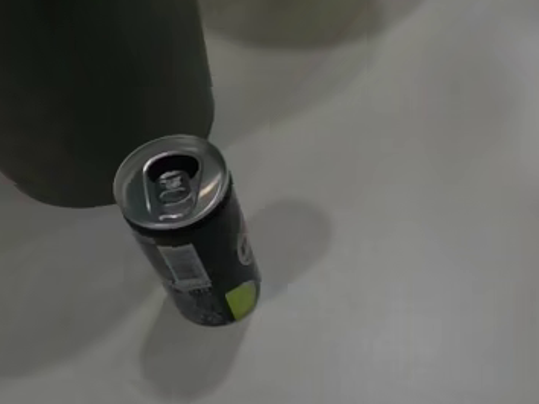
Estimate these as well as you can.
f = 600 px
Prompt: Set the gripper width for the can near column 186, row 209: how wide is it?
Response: 0.049 m, roughly.

